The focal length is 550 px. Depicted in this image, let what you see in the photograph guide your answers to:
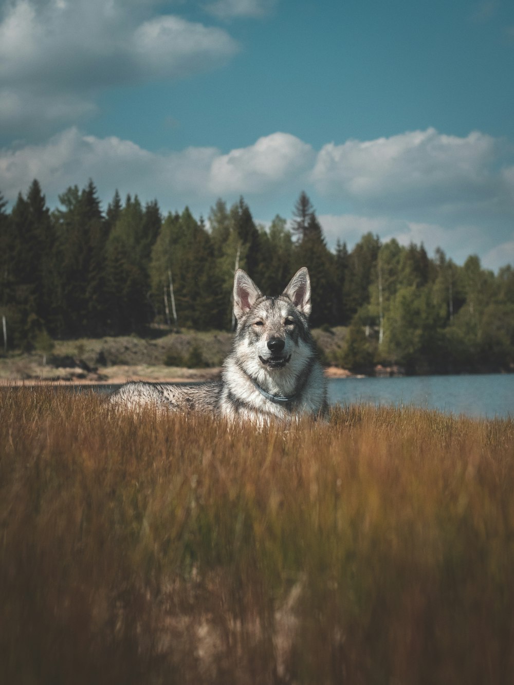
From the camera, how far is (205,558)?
9.50 ft

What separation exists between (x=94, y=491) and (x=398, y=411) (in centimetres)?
665

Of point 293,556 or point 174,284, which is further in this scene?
point 174,284

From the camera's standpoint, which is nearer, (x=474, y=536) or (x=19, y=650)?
(x=19, y=650)

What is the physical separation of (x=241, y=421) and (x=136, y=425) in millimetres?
1294

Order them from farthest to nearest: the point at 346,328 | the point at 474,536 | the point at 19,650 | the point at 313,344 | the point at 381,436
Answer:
the point at 346,328 > the point at 313,344 > the point at 381,436 > the point at 474,536 > the point at 19,650

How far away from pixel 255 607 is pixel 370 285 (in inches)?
3140

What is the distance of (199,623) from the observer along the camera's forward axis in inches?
95.9

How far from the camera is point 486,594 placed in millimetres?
2188

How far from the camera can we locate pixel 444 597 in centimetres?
225

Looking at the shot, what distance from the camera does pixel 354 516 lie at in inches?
112

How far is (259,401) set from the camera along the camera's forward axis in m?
6.76

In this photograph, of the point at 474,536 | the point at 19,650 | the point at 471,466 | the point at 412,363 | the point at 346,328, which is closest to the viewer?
the point at 19,650

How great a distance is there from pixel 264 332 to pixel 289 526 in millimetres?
4019

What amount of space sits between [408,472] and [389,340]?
209 ft

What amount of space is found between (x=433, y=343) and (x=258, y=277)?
26.3 m

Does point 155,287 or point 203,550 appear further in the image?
point 155,287

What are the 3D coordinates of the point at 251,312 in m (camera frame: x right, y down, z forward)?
(-0.08, -0.41, 7.38)

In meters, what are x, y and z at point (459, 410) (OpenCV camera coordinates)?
(3.74, 1.26, 10.08)

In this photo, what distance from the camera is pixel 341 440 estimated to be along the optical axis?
16.2 feet

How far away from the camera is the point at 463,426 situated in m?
7.73

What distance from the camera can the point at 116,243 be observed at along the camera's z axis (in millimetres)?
70500

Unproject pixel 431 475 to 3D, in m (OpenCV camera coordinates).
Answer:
(1.12, 0.85, 3.51)
